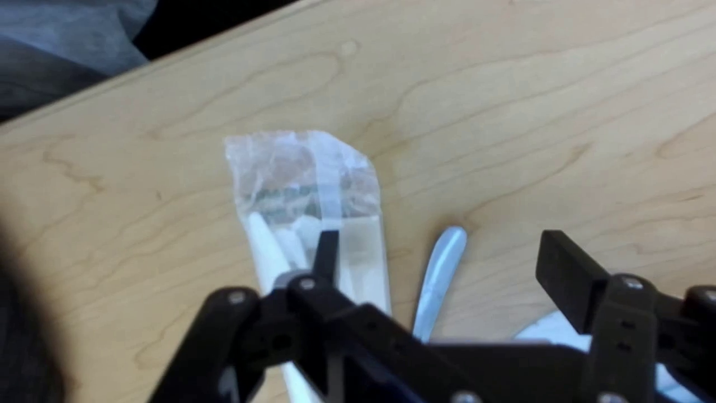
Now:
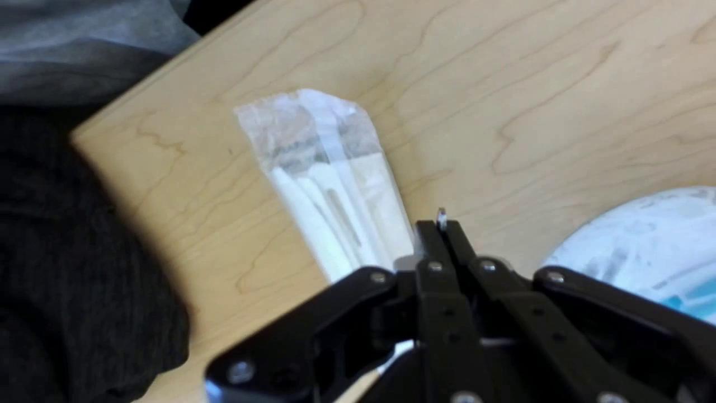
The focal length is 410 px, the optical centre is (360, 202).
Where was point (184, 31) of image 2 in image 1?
[129, 52]
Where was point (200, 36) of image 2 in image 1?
[149, 60]
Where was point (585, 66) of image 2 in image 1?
[557, 163]
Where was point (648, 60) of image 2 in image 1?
[616, 166]
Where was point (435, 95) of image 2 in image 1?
[404, 168]
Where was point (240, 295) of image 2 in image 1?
[140, 370]
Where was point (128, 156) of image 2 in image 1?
[26, 184]
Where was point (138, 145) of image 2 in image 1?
[42, 172]
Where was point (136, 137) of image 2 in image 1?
[42, 163]
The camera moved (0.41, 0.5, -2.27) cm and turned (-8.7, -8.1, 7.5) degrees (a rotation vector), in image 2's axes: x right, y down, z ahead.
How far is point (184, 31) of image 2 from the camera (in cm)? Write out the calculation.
Same point in image 1: (129, 52)
Lens distortion: small
With the camera's turn undone = (129, 52) rotated by (8.7, 8.1, -7.5) degrees = (168, 19)
Shift in x = 168 - 184 = -16 px
Pixels from centre = 168 - 360 = -192 px
Depth = (focal length * move right - pixels from centre * move ahead) / shift = (410 * 0.41 - (-192) * (-2.27)) / (-16) = (168.1 - 435.84) / (-16) = -267.74 / (-16) = 16.7 cm
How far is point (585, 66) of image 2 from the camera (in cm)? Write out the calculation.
Same point in image 1: (557, 163)
Lens distortion: small
With the camera's turn undone = (557, 163) rotated by (8.7, 8.1, -7.5) degrees = (630, 60)
Shift in x = 630 - 585 = 45 px
Pixels from centre = 630 - 360 = 270 px
Depth = (focal length * move right - pixels from centre * move ahead) / shift = (410 * 0.41 - 270 * (-2.27)) / 45 = (168.1 - (-612.9)) / 45 = 781 / 45 = 17.4 cm
